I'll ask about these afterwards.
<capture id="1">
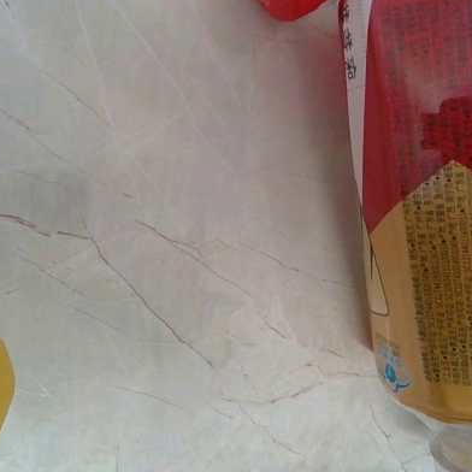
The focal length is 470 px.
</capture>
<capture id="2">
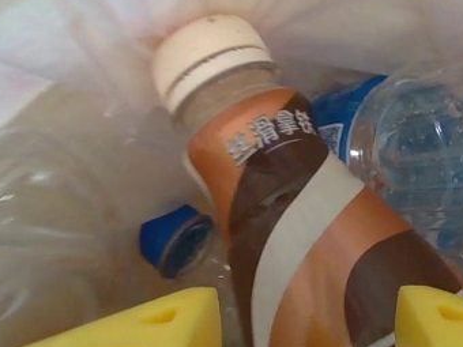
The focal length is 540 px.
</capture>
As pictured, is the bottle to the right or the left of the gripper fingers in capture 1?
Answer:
right
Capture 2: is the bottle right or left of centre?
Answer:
right
